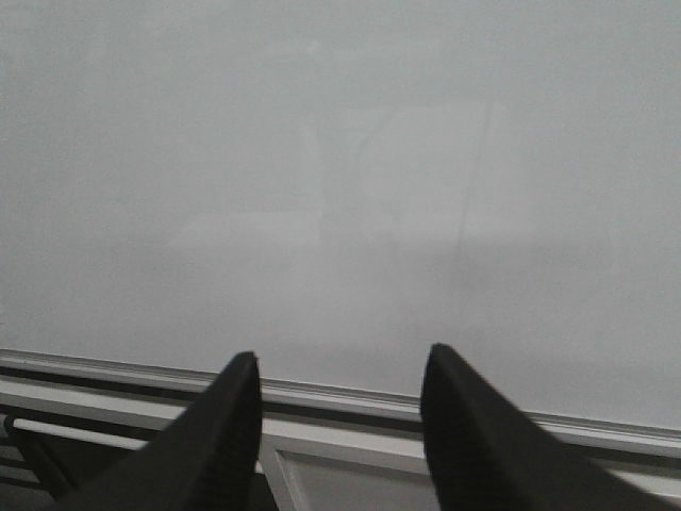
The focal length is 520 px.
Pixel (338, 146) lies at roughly 25.4 cm from the camera.
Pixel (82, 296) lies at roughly 38.1 cm from the camera.
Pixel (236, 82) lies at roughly 25.3 cm from the camera.
